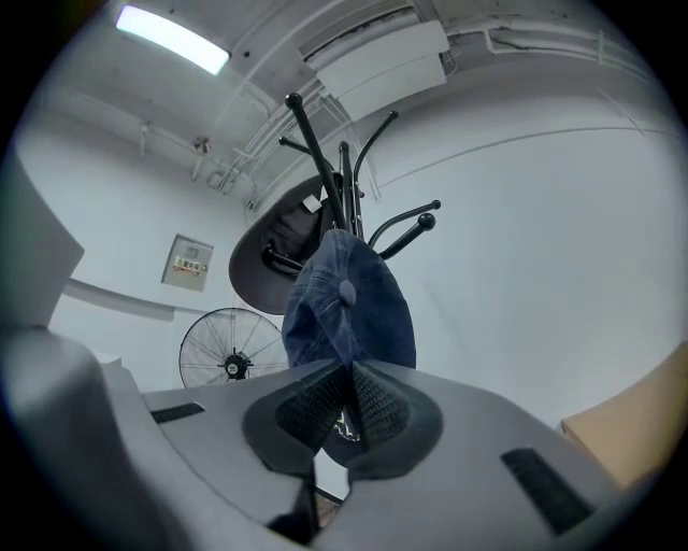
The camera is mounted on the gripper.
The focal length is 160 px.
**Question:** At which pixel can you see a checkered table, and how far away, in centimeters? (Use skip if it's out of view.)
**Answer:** skip

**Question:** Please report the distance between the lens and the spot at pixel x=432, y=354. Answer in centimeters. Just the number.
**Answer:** 62.8

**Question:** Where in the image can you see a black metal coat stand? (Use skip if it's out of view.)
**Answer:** x=341, y=178

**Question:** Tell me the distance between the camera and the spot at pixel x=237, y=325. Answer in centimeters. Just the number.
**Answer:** 105.6

